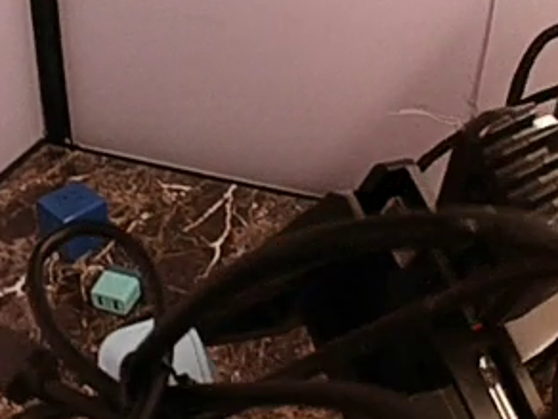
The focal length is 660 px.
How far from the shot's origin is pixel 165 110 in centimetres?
92.6

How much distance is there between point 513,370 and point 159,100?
808 mm

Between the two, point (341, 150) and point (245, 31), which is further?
point (341, 150)

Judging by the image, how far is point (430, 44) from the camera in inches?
29.84

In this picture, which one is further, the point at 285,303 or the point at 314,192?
the point at 314,192

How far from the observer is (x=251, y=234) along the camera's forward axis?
77.2 centimetres

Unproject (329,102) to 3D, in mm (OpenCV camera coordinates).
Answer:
(66, -138, 841)

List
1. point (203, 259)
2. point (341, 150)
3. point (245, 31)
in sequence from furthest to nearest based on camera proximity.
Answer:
point (341, 150)
point (245, 31)
point (203, 259)

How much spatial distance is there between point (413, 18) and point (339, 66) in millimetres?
115

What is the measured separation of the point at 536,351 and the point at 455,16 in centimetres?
61.1

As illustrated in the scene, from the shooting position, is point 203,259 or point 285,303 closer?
point 285,303

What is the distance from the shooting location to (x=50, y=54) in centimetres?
90.8

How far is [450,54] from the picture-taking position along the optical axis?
757 millimetres

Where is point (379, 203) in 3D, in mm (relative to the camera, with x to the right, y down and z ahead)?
(32, -2, 210)

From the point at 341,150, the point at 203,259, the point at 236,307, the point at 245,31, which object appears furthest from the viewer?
the point at 341,150

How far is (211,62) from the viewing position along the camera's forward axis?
86.0cm

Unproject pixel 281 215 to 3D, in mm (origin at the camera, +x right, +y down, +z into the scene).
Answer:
(3, 7, 806)

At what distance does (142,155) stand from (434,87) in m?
0.45

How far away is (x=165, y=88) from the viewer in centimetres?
90.7

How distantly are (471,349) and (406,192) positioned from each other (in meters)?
0.06

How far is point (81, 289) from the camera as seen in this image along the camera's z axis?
0.67m

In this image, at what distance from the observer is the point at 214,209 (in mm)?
809
